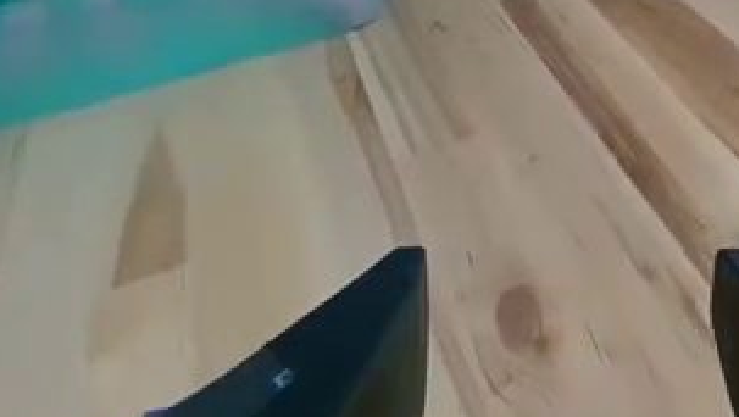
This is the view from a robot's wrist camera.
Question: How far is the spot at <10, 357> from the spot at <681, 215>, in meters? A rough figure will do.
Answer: 0.26 meters.

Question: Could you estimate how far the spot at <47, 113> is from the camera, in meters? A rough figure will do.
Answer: 0.47 meters.

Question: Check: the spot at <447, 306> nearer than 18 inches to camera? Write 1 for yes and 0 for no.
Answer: 1

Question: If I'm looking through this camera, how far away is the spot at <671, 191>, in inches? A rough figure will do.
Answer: 12 inches.

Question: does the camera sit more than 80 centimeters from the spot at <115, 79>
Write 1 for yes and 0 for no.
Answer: 0

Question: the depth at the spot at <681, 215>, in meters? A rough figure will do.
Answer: 0.29 meters.

